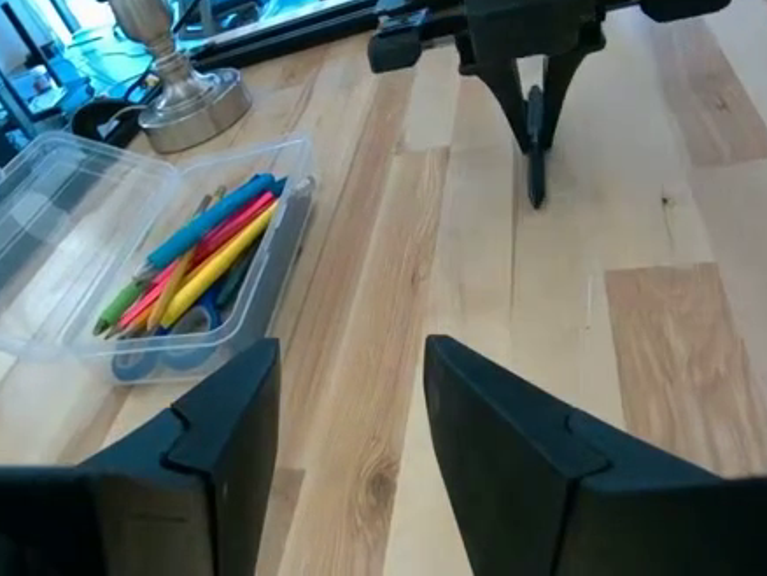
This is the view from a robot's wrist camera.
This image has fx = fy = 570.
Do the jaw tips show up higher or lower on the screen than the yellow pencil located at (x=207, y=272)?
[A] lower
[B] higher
[A] lower
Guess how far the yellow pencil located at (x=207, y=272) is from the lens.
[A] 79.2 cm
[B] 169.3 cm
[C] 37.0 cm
[C] 37.0 cm
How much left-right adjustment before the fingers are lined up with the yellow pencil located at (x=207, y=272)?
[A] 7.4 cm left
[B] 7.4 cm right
[A] 7.4 cm left
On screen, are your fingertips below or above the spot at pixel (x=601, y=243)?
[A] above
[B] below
[B] below
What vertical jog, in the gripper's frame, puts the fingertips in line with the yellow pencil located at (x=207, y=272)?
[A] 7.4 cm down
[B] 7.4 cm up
[A] 7.4 cm down
